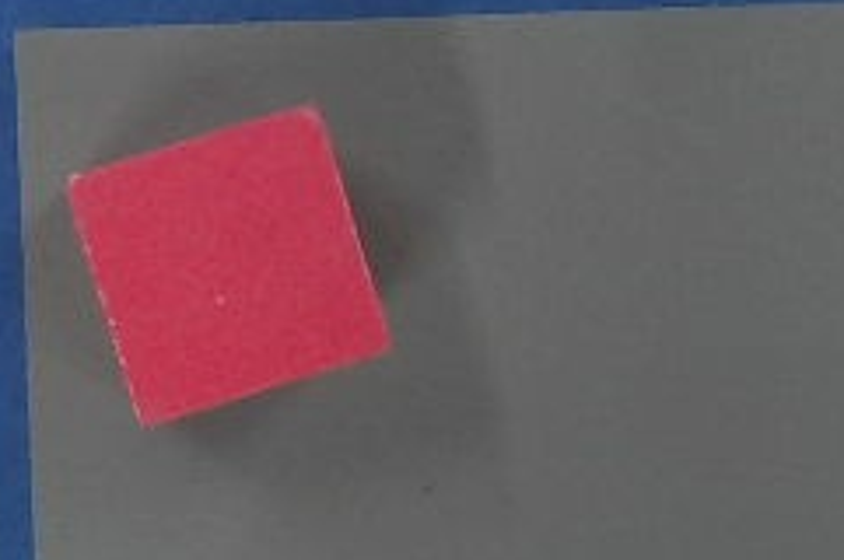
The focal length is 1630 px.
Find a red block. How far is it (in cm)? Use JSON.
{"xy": [222, 239], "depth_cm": 30.0}
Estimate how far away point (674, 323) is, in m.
0.357
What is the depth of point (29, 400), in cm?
34.9
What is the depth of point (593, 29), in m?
0.354
